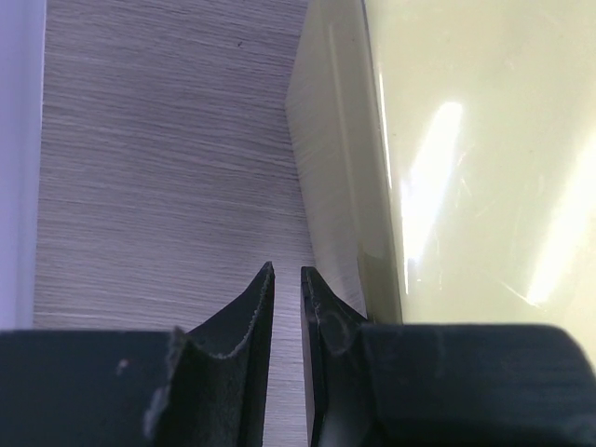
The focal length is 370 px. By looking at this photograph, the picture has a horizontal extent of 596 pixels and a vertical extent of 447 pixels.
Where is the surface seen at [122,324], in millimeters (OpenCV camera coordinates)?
(-130, 73, 267)

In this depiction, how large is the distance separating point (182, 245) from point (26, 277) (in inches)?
4.44

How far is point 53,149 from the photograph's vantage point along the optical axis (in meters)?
0.245

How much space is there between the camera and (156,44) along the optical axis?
241mm

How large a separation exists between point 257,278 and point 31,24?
0.242 m

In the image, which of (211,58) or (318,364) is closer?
(318,364)

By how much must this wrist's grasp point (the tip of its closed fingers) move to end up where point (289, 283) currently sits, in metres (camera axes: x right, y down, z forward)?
(-0.004, 0.025, 0.123)

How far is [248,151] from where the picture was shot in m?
0.256

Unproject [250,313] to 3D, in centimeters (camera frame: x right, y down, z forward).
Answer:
(-1.2, 2.2, 9.3)

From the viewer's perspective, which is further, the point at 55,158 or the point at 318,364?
the point at 55,158

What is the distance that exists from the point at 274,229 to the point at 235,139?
69 millimetres

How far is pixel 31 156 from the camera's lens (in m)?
0.245

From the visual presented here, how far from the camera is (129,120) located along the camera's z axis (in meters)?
0.246

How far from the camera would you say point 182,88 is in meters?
0.246

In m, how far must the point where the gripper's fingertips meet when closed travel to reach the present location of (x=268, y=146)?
0.131

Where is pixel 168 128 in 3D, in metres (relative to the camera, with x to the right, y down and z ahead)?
(-0.089, -0.066, 0.249)

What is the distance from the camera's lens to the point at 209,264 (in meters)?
0.265

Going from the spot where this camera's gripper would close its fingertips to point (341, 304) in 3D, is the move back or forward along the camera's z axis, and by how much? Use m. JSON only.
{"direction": "back", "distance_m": 0.047}

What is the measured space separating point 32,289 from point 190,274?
0.112 meters

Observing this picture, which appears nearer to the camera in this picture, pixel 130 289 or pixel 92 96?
pixel 92 96

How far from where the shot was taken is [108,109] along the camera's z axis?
244 millimetres

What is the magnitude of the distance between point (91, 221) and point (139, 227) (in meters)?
0.033

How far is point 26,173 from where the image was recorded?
24.6 centimetres

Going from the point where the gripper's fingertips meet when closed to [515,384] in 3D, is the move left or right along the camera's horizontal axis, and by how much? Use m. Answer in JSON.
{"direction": "right", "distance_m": 0.022}

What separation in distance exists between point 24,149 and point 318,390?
26.8 cm
